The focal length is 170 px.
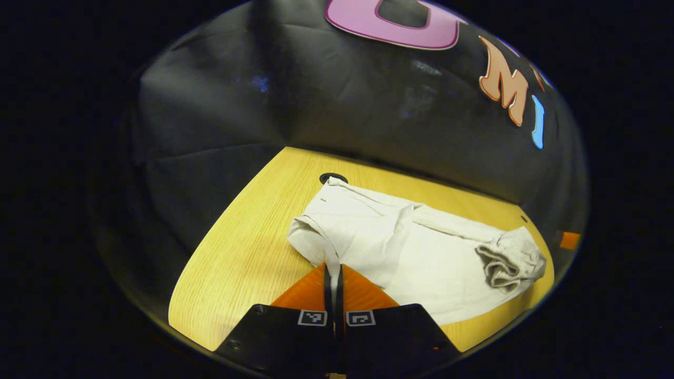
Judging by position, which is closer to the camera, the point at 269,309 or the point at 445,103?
the point at 269,309

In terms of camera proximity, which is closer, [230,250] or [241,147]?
[230,250]

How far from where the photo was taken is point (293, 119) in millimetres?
198

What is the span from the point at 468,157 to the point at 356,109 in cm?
20.8

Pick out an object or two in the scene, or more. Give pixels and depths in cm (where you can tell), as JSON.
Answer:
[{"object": "bunched elastic waist", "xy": [505, 263]}, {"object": "yellow wooden table", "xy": [236, 252], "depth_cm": 10.1}]

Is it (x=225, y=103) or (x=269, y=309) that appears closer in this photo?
(x=269, y=309)

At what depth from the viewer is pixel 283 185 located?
0.582ft

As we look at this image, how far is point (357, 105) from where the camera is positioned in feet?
0.595

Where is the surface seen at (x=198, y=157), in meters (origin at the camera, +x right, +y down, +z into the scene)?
(-0.187, -0.055, 0.168)

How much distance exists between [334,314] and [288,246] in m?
0.070

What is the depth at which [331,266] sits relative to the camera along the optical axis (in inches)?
4.55

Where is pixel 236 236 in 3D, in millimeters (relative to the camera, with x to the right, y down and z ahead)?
(-78, 39, 111)

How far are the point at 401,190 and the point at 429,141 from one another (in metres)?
0.094

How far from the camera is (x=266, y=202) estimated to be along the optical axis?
0.151 metres

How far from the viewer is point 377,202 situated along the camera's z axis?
6.96 inches

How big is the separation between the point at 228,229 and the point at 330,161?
0.167 metres

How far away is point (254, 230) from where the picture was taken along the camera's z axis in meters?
0.121

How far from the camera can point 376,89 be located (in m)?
0.163
